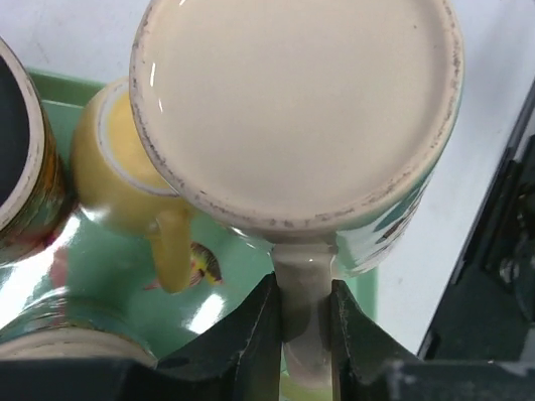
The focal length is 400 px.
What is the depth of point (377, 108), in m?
0.10
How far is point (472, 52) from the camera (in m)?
0.43
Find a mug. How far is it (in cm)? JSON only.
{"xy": [126, 196], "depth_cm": 16.9}
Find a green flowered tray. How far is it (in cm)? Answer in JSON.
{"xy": [102, 266], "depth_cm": 24.6}
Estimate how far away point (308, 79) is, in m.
0.10
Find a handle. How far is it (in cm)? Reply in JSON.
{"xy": [171, 244], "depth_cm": 19.4}
